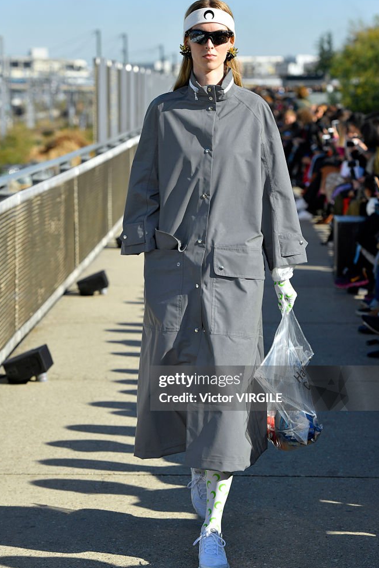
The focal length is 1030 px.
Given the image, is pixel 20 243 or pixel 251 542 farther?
pixel 20 243

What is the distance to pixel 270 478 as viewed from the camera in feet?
15.9

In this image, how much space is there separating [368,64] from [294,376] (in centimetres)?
4096

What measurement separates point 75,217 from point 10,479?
5475 mm

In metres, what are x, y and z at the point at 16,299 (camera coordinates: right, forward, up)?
(-1.21, 7.19, -0.11)

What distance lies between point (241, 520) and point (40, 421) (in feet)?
5.81

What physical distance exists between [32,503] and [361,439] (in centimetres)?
187

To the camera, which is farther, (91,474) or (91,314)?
(91,314)

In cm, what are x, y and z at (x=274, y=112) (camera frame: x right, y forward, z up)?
(268, 3224, 540)

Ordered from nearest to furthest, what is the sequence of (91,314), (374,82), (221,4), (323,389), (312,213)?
(221,4) < (323,389) < (91,314) < (312,213) < (374,82)

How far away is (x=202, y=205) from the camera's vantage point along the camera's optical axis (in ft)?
12.4

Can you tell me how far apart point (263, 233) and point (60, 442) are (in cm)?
199

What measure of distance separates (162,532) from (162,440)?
52cm

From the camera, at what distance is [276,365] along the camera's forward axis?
3965 mm

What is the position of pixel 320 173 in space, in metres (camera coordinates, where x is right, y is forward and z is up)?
(1.79, 13.97, 1.51)

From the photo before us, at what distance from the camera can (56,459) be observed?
5.11m

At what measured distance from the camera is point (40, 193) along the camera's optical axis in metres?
8.13

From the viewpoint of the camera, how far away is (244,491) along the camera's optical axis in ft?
15.3

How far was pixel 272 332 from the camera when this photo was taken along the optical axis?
810cm

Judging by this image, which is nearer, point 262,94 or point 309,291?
point 309,291

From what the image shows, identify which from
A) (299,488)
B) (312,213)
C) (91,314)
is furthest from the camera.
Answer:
(312,213)

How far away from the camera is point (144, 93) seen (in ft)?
83.6

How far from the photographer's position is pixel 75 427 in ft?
18.5
